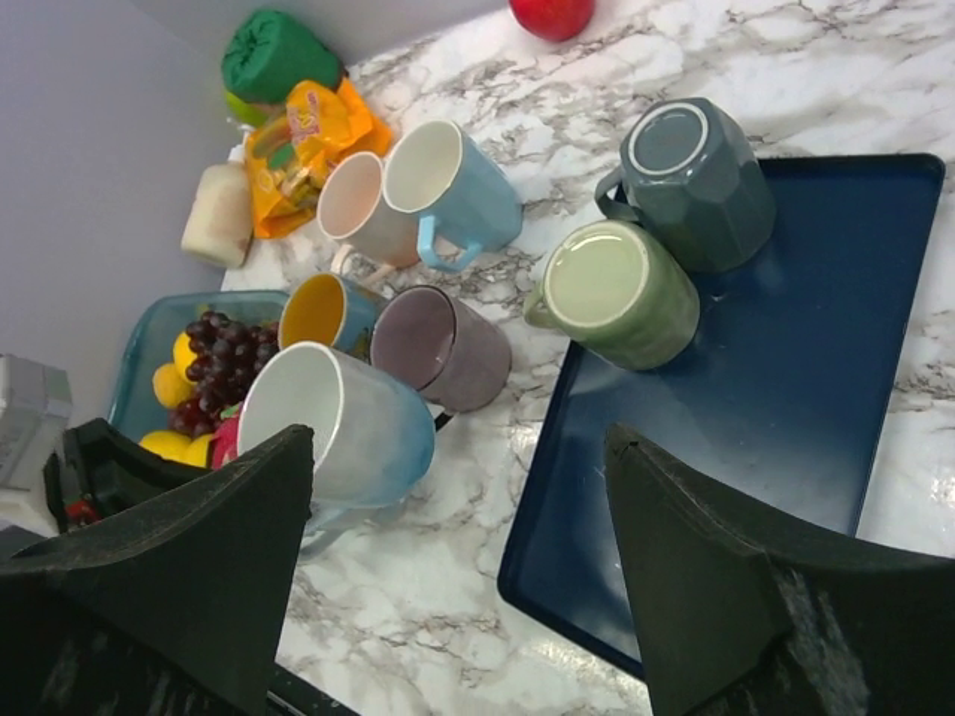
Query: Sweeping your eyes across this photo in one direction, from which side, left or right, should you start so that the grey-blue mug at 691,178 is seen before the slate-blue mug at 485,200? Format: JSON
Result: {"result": "right"}
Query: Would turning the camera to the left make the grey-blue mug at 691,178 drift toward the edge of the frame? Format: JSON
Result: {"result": "yes"}
